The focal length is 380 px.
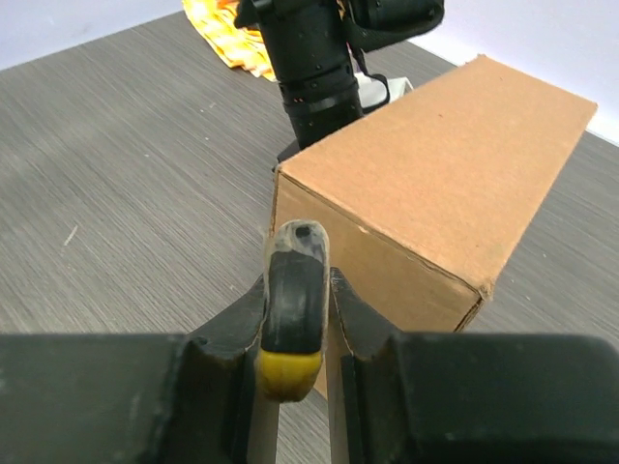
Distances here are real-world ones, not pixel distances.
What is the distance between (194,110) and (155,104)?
53 millimetres

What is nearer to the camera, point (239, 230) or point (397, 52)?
point (239, 230)

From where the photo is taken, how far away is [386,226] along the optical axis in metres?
0.158

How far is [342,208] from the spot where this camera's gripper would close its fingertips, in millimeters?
35

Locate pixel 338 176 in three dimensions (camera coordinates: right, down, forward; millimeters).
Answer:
(13, -26, 176)

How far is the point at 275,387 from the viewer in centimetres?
7.8

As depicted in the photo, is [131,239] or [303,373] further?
[131,239]

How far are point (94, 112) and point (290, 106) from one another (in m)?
0.334

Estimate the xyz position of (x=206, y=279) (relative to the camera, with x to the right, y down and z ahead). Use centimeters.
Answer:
(-9.7, 4.5, 35.3)

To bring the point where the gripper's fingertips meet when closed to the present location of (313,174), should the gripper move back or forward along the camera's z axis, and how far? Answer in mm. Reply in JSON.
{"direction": "forward", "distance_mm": 25}

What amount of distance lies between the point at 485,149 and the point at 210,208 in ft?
0.925

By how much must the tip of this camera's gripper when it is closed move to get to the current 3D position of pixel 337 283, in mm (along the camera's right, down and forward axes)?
(11, -1, -29)

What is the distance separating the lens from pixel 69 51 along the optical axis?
0.550m

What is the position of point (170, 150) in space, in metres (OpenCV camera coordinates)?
(-0.167, -0.097, 0.449)

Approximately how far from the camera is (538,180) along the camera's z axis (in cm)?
19.4

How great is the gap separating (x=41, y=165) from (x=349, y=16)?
373 mm

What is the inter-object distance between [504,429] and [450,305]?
131 mm

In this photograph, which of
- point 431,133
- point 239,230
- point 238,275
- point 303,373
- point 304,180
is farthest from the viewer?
point 239,230

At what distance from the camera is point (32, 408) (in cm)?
3.0

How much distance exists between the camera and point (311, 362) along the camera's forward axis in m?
0.077

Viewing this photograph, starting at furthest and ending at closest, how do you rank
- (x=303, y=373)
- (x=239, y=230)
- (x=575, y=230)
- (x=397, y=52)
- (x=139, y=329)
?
(x=397, y=52) > (x=575, y=230) > (x=239, y=230) > (x=139, y=329) > (x=303, y=373)

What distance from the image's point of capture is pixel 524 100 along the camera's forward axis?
0.261 meters

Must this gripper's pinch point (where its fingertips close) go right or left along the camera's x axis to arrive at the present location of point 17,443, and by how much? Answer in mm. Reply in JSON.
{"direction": "left", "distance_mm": 20}

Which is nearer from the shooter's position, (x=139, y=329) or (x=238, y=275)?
(x=139, y=329)

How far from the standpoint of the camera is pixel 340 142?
19.6 centimetres

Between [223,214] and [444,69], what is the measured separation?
17.75 inches

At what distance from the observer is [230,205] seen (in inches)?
16.06
